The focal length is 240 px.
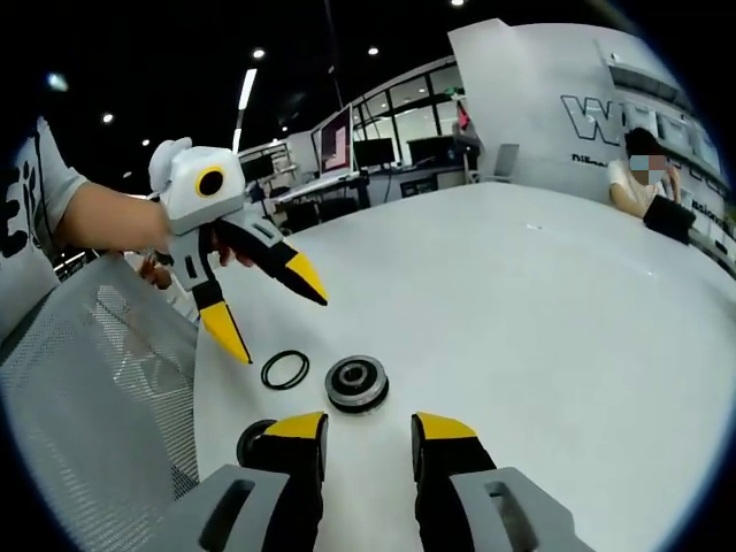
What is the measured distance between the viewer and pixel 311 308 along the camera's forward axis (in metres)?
0.272

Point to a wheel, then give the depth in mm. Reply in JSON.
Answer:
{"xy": [357, 383], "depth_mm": 148}

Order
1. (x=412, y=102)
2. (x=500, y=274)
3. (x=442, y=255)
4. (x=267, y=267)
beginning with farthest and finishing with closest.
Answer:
(x=412, y=102)
(x=442, y=255)
(x=500, y=274)
(x=267, y=267)

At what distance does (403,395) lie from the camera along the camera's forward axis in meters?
0.155

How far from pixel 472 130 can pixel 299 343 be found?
7.612 ft

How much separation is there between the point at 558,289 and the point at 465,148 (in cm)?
215.6

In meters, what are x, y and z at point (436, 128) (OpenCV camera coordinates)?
(0.831, -2.079, 2.481)

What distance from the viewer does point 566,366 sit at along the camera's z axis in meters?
0.132

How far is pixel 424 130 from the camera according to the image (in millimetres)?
2651

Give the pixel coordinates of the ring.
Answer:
[285, 369]

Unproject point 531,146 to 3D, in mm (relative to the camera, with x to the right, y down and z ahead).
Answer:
(1181, -1073, 1250)

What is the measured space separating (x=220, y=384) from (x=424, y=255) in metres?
0.296

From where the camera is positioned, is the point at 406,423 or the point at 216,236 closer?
the point at 406,423

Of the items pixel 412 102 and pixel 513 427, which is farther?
pixel 412 102

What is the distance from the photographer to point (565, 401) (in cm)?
11.1

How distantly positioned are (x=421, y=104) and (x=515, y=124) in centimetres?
166.4

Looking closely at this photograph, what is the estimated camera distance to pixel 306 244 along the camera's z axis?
19.23 inches

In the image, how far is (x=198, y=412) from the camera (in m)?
0.161

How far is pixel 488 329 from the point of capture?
189mm
